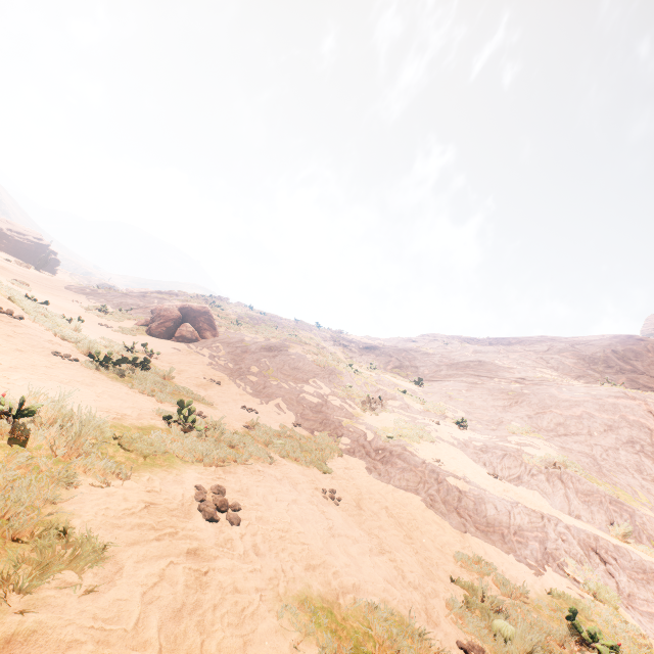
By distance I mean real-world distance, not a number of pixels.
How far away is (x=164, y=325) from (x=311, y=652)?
17.6m

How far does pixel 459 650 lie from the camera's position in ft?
11.3

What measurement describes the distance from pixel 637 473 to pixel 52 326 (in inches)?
805

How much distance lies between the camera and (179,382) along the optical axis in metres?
11.2

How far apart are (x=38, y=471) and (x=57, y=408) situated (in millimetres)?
1050

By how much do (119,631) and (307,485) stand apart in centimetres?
503

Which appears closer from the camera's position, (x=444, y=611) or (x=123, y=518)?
(x=123, y=518)

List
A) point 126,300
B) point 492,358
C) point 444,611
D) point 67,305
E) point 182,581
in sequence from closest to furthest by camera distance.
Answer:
point 182,581 → point 444,611 → point 67,305 → point 126,300 → point 492,358

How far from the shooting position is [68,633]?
174 cm

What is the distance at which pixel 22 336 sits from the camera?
22.5 ft

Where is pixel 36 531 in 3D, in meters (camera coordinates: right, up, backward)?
(-1.99, -1.40, -2.24)

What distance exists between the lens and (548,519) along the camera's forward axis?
8352 millimetres

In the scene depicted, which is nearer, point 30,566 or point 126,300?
point 30,566

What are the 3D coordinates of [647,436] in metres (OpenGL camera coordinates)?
(14.20, -4.87, -14.49)

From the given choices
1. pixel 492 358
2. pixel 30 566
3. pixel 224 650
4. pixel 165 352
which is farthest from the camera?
pixel 492 358

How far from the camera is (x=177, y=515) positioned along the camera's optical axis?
133 inches

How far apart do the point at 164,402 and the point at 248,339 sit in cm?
1256

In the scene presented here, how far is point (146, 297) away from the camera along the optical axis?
24812mm

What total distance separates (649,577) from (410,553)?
19.7ft

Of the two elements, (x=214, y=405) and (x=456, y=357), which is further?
(x=456, y=357)

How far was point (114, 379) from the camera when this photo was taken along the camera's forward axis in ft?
24.7

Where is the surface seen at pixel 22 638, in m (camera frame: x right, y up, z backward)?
(-1.51, -1.54, -1.62)

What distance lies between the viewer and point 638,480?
1222cm
